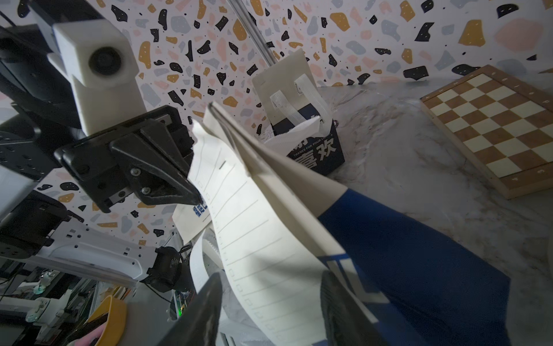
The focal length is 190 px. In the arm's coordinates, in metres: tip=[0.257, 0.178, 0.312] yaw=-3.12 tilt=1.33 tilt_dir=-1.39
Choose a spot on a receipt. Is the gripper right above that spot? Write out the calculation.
Receipt: pixel (254, 239)
Going straight down, the gripper lands at: (278, 284)
Error right in the image ≈ -0.005 m
Error up in the image ≈ 0.018 m
Image right, in the arm's axes = (cos(yaw), sin(yaw)) = (cos(-3.12), sin(-3.12)) = (-1.000, -0.022)
Image up, in the arm's axes = (-sin(yaw), cos(yaw)) = (0.022, -1.000)
Move = error right · image right + error up · image up = -0.005 · (-1.000, -0.022) + 0.018 · (0.022, -1.000) = (0.005, -0.018) m
Goal = tip + move = (0.257, 0.178) + (0.005, -0.018) = (0.262, 0.160) m
Distance to move = √(0.005² + (-0.018)²) = 0.019 m
Lined up (within 0.02 m)? 0.019 < 0.02, so yes
